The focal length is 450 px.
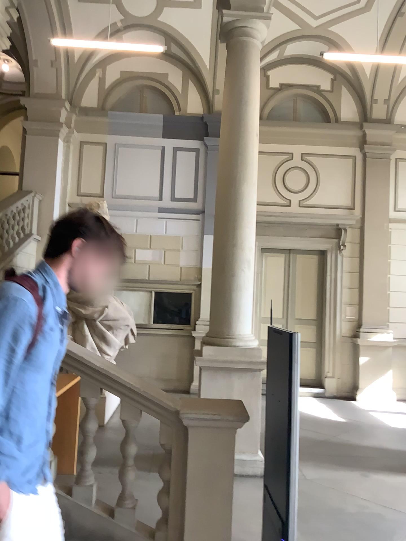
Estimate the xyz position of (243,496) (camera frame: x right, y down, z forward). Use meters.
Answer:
(0.39, 2.22, 4.31)

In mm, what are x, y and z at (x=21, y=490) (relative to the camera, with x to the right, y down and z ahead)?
(-565, 705, 1408)

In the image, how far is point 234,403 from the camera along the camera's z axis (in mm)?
2969

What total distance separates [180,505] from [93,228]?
2155mm

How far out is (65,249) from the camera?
1432mm

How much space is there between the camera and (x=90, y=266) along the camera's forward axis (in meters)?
1.48

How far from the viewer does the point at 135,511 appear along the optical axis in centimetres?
414

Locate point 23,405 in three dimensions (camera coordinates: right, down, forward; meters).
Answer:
(-0.53, 0.42, 1.34)

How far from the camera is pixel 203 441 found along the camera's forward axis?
284cm

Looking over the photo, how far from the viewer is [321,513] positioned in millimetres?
4246

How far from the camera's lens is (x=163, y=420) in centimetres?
293

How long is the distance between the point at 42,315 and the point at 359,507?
165 inches

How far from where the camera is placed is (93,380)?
2.91m

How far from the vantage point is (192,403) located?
2963mm
